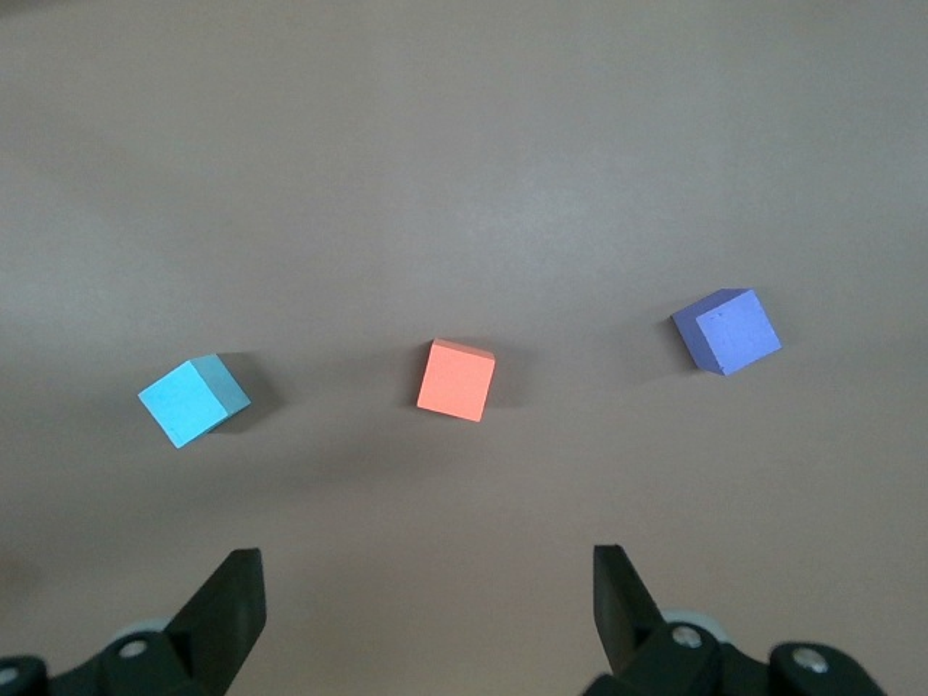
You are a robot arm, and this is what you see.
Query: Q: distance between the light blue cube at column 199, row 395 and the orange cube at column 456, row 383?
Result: Straight line: 0.229 m.
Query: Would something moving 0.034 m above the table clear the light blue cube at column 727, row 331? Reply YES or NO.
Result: NO
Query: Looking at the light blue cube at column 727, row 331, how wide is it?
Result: Around 0.076 m across.
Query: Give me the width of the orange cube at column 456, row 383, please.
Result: About 0.058 m, judging by the image.
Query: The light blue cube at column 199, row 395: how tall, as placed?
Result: I'd say 0.064 m.
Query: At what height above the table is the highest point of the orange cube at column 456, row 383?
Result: Its top is 0.061 m up.
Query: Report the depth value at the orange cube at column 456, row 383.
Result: About 0.504 m.
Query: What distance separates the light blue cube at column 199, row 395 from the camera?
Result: The depth is 0.499 m.
